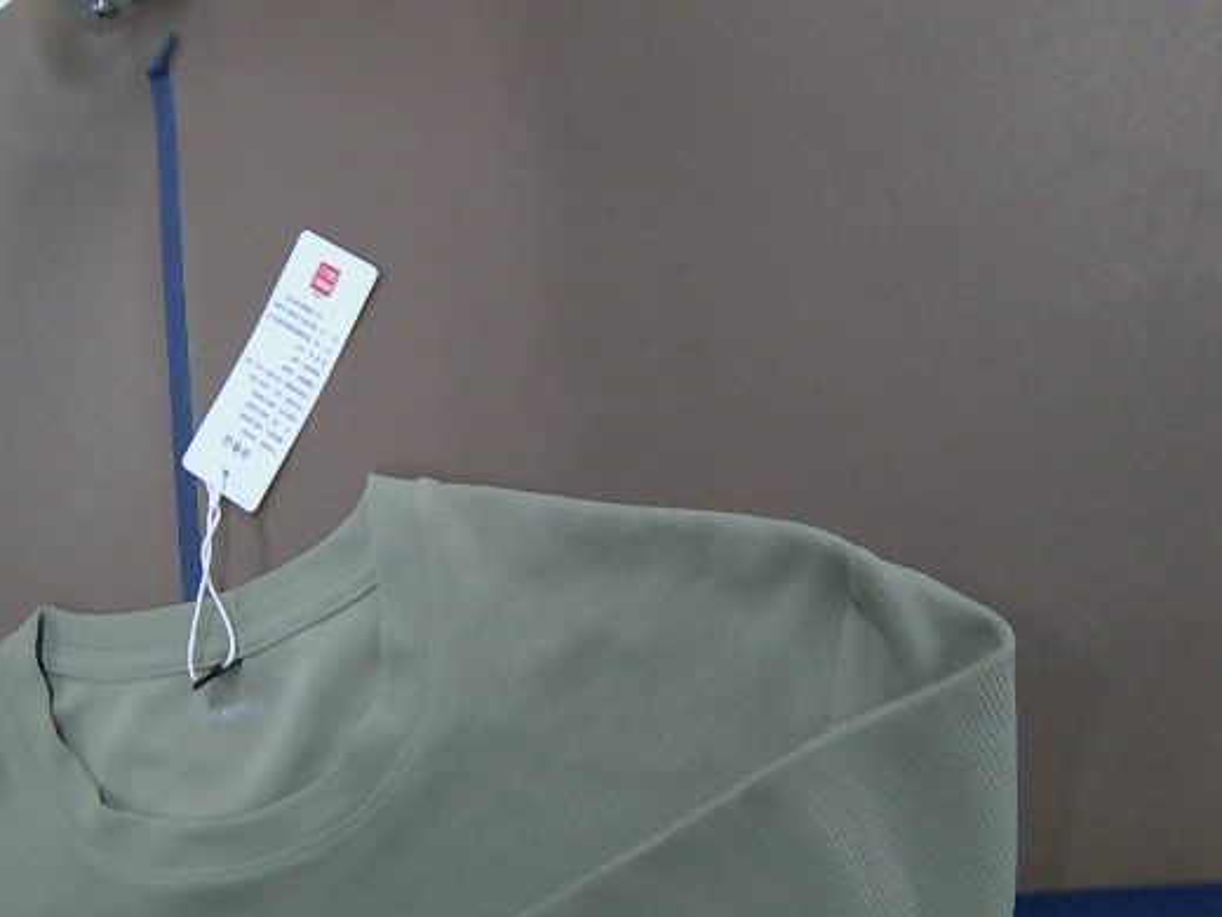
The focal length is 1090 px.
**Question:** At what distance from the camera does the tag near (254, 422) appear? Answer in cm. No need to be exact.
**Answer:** ~40 cm

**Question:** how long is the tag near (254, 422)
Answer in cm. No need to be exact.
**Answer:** ~10 cm

